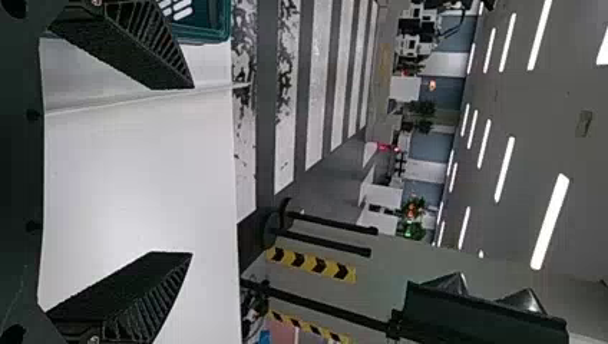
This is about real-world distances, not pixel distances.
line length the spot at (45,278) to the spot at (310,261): 2.37 metres.
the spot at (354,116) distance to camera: 5.33 metres.
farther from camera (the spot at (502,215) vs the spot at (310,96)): The spot at (502,215).
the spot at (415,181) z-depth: 14.32 metres.
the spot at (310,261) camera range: 2.60 metres.
